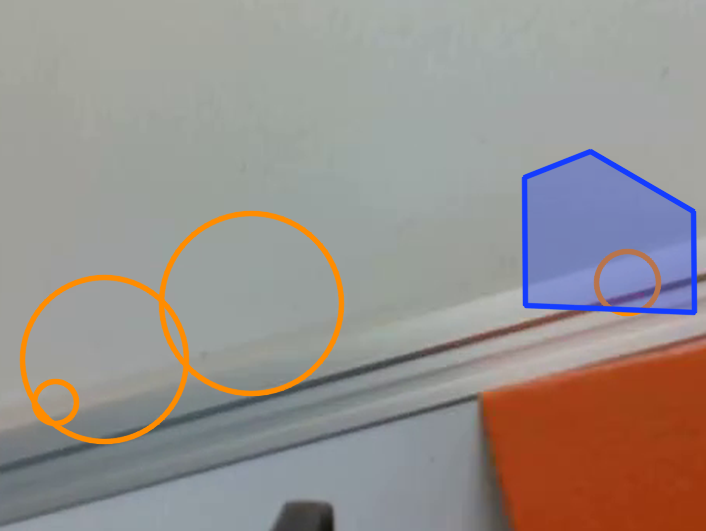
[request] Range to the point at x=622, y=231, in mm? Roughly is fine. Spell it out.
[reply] one hundred seventy-eight millimetres
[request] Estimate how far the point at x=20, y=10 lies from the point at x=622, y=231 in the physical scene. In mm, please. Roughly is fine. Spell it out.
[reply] one hundred twenty-nine millimetres
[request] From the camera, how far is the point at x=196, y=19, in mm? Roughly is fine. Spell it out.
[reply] one hundred ninety-four millimetres
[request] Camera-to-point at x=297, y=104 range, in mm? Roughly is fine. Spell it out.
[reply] one hundred ninety millimetres
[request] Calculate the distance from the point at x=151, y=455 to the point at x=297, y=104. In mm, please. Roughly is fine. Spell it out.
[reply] seventy-four millimetres
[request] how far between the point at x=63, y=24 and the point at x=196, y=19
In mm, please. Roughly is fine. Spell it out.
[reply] twenty-seven millimetres
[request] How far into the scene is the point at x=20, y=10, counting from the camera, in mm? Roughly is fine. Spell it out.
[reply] one hundred ninety-nine millimetres
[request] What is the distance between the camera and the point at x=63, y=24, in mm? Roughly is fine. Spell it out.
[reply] one hundred ninety-seven millimetres
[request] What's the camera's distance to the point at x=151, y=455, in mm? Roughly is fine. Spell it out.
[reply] one hundred seventy-nine millimetres
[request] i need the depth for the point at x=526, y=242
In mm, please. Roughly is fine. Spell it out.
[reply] one hundred eighty millimetres
